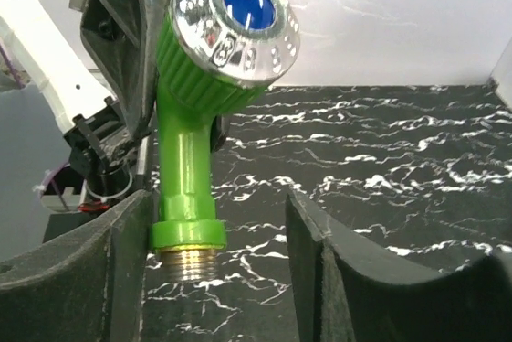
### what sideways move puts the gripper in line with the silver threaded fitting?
0.8 centimeters left

